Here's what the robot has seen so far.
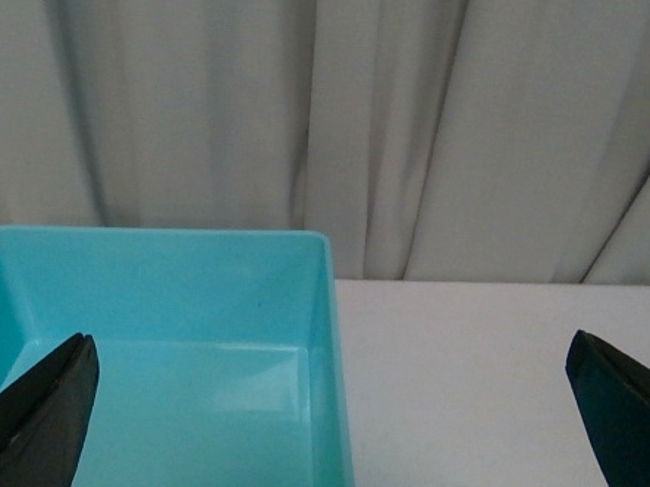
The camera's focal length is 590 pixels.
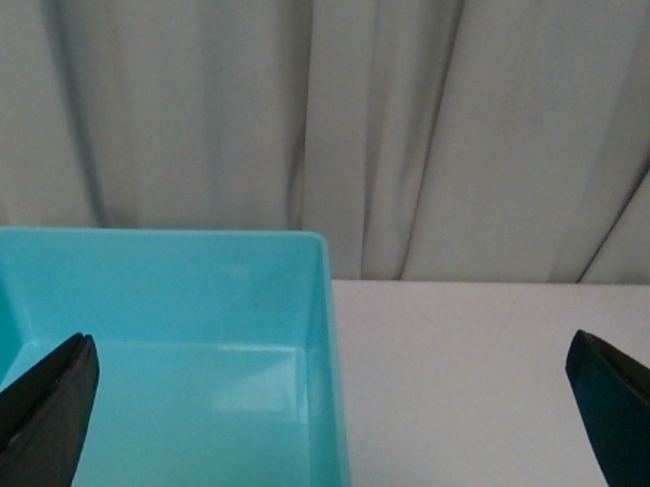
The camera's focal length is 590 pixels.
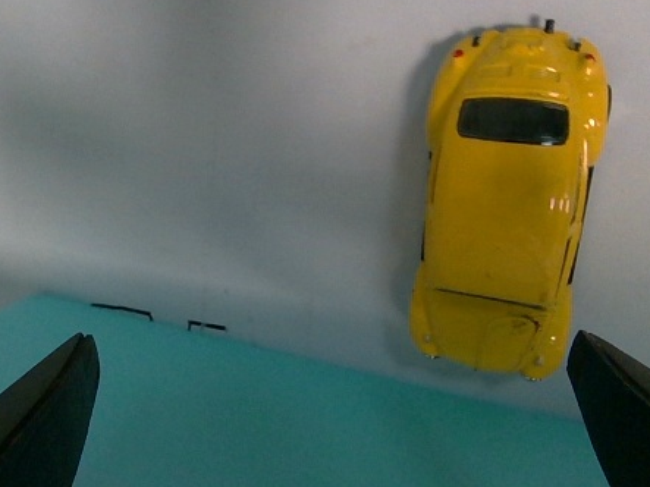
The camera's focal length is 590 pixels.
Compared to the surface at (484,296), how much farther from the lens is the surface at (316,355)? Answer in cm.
Roughly 7.0 centimetres.

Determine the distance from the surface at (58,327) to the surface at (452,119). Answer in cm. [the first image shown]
Roughly 34.0 centimetres.

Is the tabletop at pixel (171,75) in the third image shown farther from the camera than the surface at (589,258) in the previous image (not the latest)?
No.

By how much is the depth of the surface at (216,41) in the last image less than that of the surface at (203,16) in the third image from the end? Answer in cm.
17.3 centimetres.

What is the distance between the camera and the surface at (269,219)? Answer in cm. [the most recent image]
Roughly 22.6 centimetres.

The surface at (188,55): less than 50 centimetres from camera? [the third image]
Yes.

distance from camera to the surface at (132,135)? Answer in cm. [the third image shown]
Roughly 23.1 centimetres.

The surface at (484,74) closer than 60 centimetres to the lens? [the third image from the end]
Yes.

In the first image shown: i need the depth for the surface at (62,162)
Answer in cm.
Roughly 43.0 centimetres.

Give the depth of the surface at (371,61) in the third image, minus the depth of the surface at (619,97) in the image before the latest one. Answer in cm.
-24.8 centimetres.

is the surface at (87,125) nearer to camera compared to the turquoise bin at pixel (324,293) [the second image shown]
No.

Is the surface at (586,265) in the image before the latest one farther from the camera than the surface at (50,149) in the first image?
Yes.

